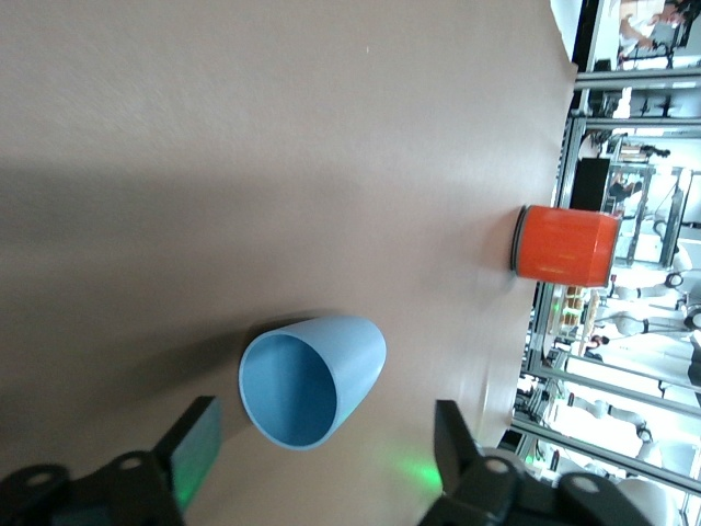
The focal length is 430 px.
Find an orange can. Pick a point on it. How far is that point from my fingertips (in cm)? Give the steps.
Where the fingertips would meet: pixel (327, 428), depth ≈ 16.4 cm
Orange can: pixel (563, 246), depth ≈ 92.9 cm
Ahead = object depth − fingertip depth = 92.9 − 16.4 = 76.5 cm
Right of the fingertips ≈ 47.1 cm
Down from the fingertips ≈ -11.0 cm
Straight-line distance = √(ahead² + right² + down²) = √(76.5² + 47.1² + (-11.0)²) = 90.5 cm
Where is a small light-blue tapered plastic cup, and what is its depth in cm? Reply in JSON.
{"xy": [310, 372], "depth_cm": 34.2}
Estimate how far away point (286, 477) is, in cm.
36.0
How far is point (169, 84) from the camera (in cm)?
20.9
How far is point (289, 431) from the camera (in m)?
0.29
